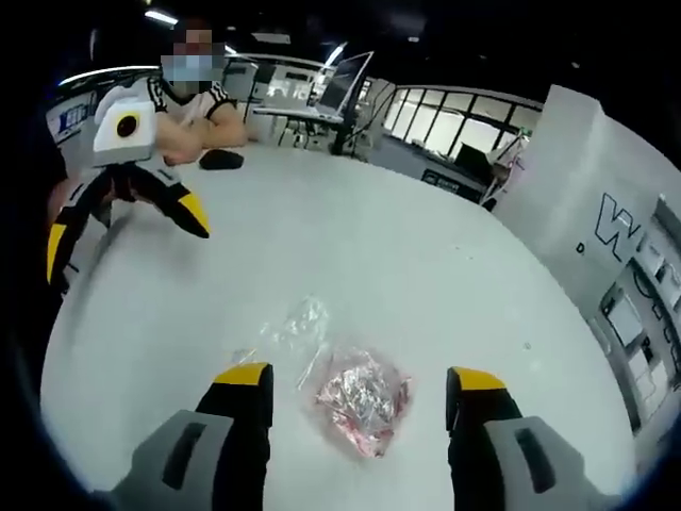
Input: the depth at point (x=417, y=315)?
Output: ~23.7 cm
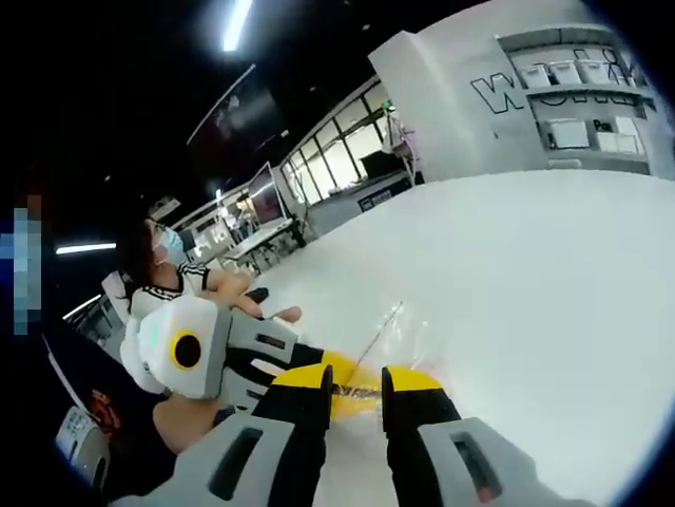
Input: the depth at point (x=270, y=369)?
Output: ~28.9 cm
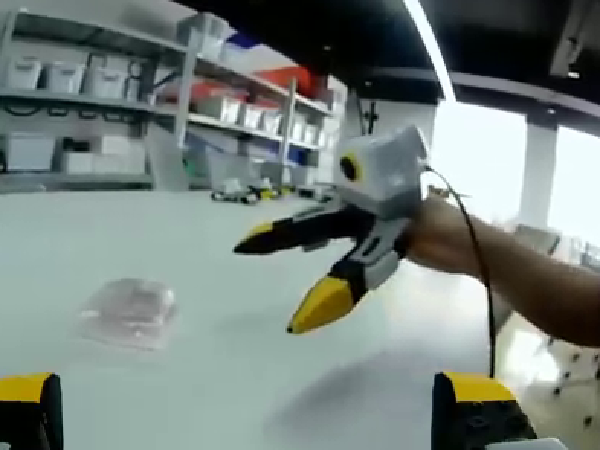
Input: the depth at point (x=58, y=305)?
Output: ~25.5 cm
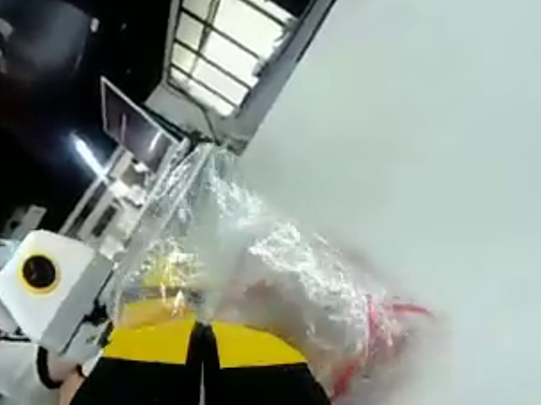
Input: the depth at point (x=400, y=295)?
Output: ~13.8 cm
